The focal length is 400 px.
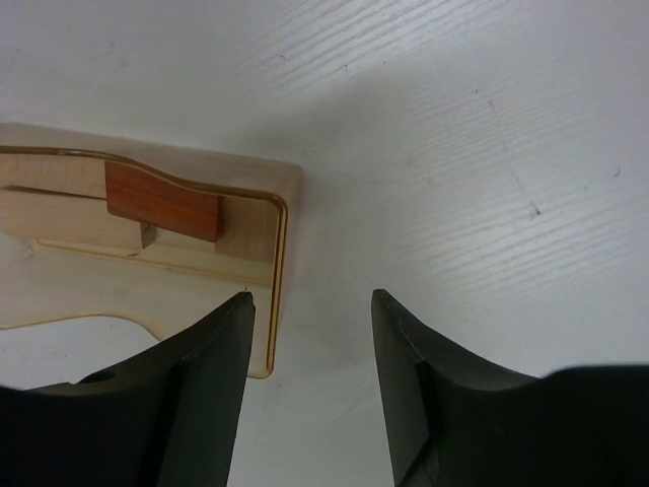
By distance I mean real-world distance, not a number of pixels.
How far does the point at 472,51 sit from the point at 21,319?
0.29 metres

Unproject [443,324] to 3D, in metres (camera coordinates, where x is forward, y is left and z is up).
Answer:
(0.222, -0.065, -0.043)

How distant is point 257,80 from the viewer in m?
0.18

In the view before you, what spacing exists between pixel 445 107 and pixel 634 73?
3.07 inches

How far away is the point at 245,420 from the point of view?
0.861 feet

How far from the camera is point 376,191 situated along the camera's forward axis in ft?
0.64

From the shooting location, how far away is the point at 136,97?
0.19m

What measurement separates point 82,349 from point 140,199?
13.5 centimetres

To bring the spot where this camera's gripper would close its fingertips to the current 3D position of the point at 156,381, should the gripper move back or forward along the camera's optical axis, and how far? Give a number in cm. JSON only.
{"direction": "back", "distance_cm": 8.0}

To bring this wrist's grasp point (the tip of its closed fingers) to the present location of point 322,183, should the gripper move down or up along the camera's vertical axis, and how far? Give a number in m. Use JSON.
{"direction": "up", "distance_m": 0.050}

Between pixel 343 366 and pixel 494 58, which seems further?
pixel 343 366

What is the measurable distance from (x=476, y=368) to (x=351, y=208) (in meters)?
0.13

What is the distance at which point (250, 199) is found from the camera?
16.4 cm

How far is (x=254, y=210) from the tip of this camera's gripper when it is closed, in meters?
0.05

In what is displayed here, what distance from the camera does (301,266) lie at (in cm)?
21.4

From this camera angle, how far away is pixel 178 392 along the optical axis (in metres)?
0.07

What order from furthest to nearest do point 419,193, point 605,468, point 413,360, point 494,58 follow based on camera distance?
point 419,193 → point 494,58 → point 413,360 → point 605,468

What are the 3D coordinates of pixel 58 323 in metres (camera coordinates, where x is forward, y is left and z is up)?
(0.243, 0.164, -0.047)

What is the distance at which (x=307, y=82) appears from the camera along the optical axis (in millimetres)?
178

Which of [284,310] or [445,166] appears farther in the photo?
[284,310]

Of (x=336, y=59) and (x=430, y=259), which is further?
(x=430, y=259)

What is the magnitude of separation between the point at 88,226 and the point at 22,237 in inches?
2.21

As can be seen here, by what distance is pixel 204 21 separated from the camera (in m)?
0.17

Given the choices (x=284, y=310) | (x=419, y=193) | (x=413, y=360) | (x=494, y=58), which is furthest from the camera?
(x=284, y=310)

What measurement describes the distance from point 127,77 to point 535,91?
0.18 m

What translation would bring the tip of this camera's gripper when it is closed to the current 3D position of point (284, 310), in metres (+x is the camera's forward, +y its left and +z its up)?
(0.077, 0.018, -0.017)

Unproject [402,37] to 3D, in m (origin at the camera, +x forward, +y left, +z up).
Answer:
(0.168, -0.032, 0.089)
